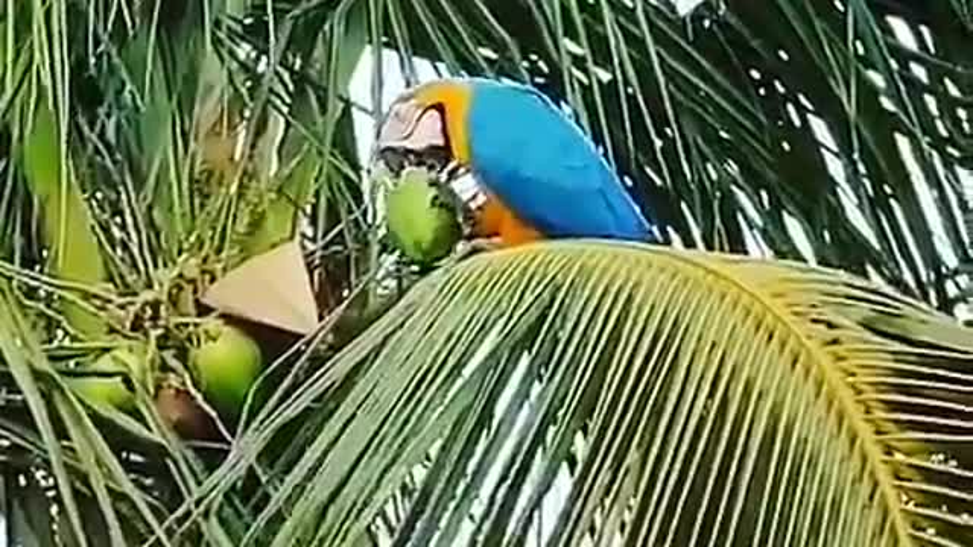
### The green coconut near [421, 218] — how wide is it in reality?
A: 0.05 m
B: 0.08 m
B

### Would you mind estimating how wide the macaw near [510, 163] is?
A: 0.18 m
B: 0.09 m
C: 0.02 m
D: 0.04 m
A

### Give me a length estimate for the green coconut near [421, 218].
A: 0.08 m
B: 0.11 m
B

### Find the real distance, not the image one, between the green coconut near [421, 218] and the macaw near [510, 163].
A: 0.38 m
B: 1.42 m
C: 0.20 m
D: 0.74 m
C

